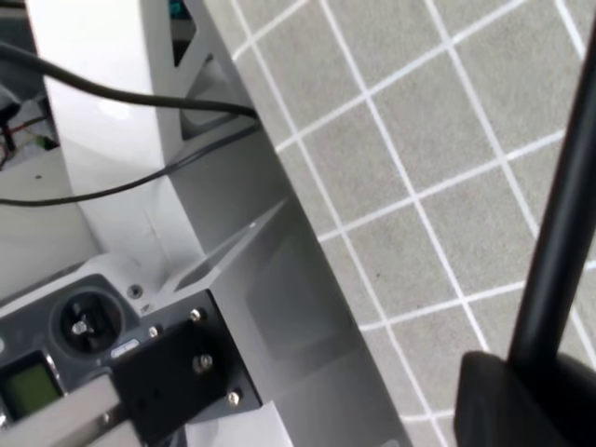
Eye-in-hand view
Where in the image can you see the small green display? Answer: (27, 386)
